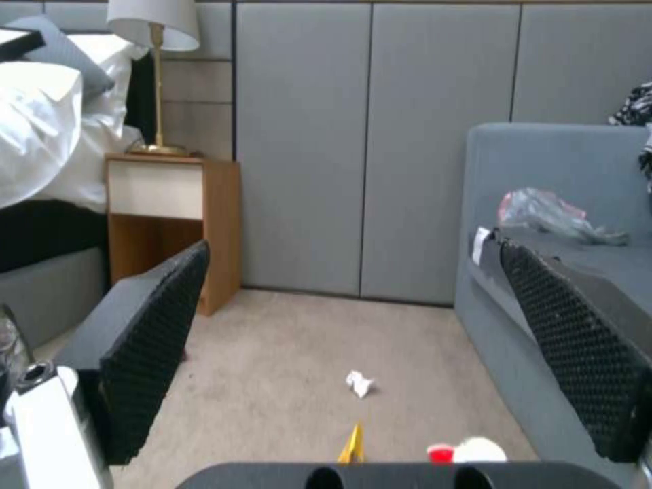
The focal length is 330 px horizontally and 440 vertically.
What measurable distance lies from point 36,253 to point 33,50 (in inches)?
18.51

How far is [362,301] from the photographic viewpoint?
1517mm

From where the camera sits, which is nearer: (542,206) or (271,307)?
(542,206)

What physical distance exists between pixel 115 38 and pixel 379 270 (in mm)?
1320

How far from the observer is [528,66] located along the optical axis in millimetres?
1269

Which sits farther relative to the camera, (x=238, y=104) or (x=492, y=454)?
(x=238, y=104)

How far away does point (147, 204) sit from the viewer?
120.3cm

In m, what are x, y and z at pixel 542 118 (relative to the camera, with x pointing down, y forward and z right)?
(-0.372, 1.293, 0.857)

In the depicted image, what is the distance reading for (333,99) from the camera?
1.394 m

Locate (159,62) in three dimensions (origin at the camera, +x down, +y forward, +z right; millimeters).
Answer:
(-536, 1289, -655)

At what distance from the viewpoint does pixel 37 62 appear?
3.323 ft

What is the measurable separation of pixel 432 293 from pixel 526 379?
772 mm

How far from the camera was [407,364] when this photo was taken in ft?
3.340

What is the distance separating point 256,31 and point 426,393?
1.226 metres

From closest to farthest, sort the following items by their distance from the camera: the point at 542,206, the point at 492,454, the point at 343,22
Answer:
the point at 492,454
the point at 542,206
the point at 343,22

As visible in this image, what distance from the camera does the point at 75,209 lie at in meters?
1.093

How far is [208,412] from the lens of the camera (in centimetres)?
75.9

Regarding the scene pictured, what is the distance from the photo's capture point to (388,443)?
70.0cm

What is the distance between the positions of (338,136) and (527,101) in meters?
0.757

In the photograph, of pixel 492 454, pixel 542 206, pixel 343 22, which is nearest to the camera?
pixel 492 454

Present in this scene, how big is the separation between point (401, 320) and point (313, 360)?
48.0 centimetres

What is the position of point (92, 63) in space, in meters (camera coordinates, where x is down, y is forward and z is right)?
(-0.481, 1.163, -0.832)
